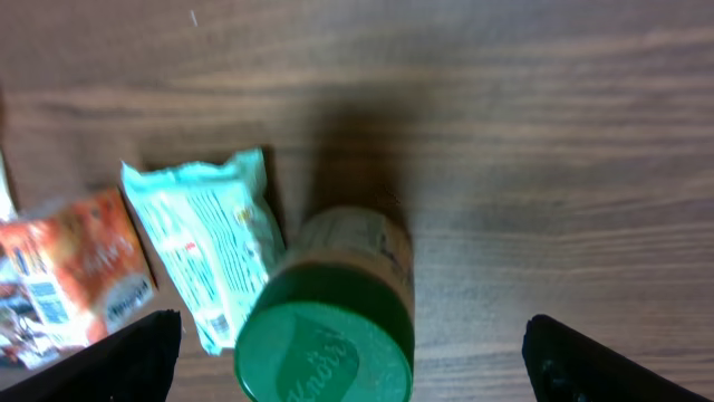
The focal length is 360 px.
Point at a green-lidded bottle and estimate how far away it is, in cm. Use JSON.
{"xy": [326, 342], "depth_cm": 11.8}
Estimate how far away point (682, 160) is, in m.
0.16
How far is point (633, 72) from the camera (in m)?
0.15
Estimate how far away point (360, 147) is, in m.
0.18
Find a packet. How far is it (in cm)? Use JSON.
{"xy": [199, 204], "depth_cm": 17.4}
